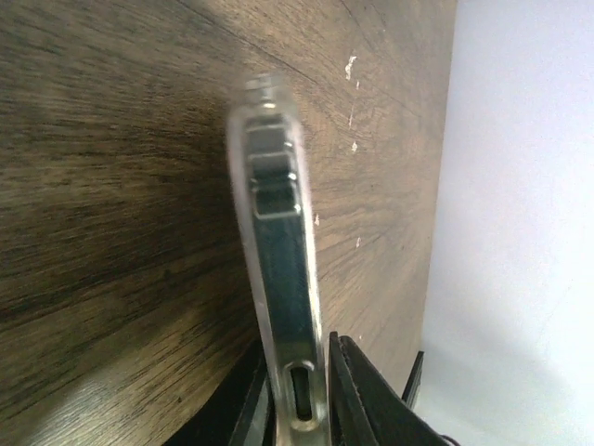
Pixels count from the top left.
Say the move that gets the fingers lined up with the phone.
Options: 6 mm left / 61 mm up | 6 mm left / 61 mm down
6 mm left / 61 mm up
